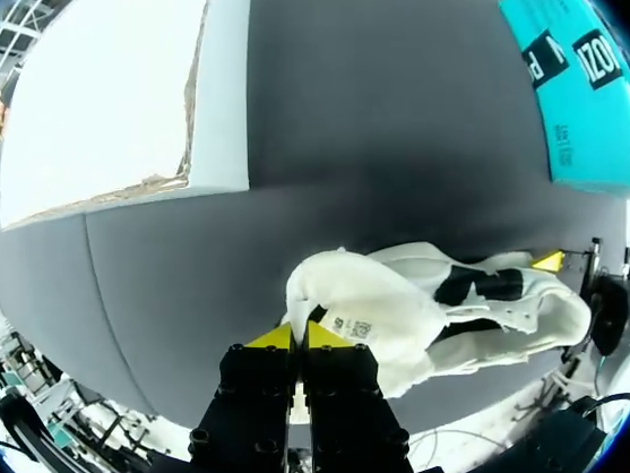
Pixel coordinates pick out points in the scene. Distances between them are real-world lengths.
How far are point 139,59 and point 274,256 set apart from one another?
18.0 cm

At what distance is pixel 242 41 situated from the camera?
0.148 meters

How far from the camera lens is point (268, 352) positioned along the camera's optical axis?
0.289 ft

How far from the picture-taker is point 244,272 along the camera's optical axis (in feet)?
0.666

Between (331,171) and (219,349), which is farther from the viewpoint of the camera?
(219,349)

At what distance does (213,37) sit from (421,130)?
176 millimetres

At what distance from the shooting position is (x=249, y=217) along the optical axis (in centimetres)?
19.4

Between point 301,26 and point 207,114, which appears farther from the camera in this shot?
point 301,26

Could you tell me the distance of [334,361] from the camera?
0.081 m

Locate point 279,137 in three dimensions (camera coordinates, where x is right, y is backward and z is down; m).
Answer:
(-0.028, -0.183, -0.081)

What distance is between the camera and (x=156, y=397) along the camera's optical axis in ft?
0.807

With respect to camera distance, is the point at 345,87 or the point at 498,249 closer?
the point at 345,87

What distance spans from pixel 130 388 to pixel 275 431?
0.407m

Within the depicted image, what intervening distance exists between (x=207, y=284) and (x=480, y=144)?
0.973 feet

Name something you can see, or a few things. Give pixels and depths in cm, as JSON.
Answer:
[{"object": "tongue", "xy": [363, 306], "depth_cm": 12.9}]

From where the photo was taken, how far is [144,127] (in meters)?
0.086

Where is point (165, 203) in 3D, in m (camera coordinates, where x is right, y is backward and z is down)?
(-0.140, -0.191, -0.031)

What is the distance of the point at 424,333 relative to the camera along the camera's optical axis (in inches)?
5.08
